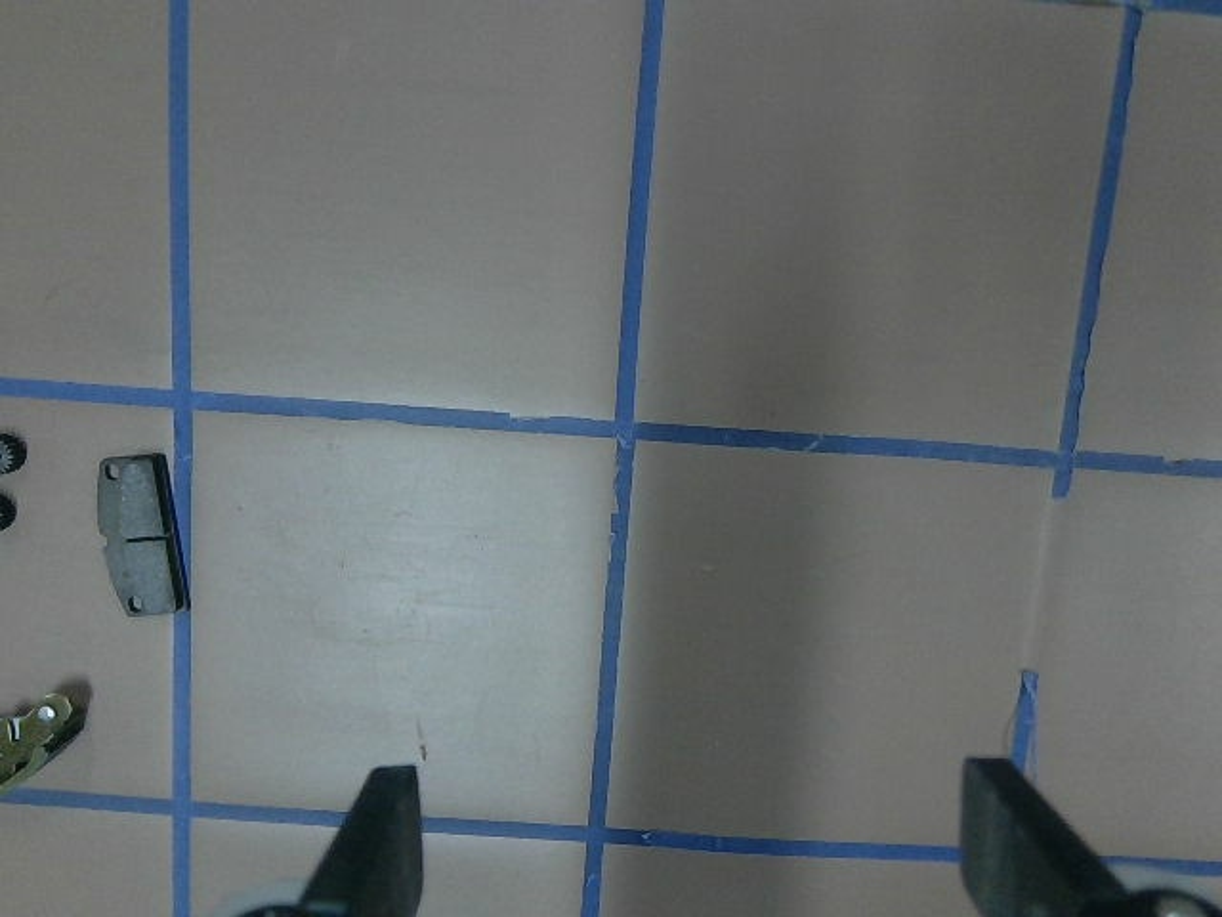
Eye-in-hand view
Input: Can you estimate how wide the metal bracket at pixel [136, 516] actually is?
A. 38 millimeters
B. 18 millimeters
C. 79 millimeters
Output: A. 38 millimeters
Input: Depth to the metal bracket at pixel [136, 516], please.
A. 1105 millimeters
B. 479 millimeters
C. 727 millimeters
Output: B. 479 millimeters
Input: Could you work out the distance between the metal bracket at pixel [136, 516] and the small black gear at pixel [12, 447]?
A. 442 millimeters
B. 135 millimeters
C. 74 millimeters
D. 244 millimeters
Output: C. 74 millimeters
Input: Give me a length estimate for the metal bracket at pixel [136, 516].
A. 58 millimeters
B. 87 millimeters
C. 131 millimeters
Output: B. 87 millimeters
